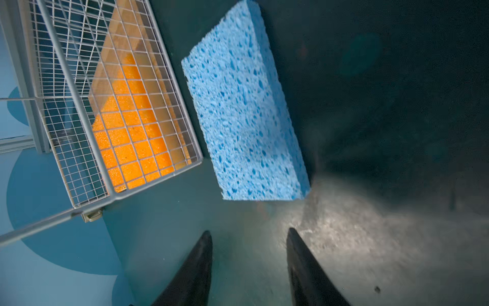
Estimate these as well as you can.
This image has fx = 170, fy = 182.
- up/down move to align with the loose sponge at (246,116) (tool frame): 0.05 m up
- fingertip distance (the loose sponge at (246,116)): 0.07 m
